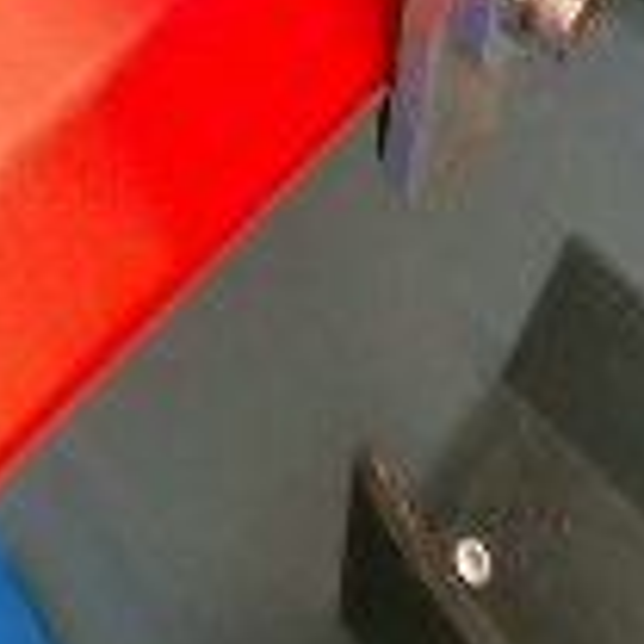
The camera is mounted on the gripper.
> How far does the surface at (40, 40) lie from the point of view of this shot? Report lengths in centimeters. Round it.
10 cm.
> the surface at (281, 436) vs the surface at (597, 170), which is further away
The surface at (597, 170).
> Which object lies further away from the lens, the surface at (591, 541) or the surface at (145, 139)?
The surface at (591, 541).
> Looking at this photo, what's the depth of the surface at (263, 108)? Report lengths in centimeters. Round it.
12 cm.
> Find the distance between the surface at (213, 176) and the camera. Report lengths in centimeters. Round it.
12 cm.
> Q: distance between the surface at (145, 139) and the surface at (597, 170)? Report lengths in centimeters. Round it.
28 cm.
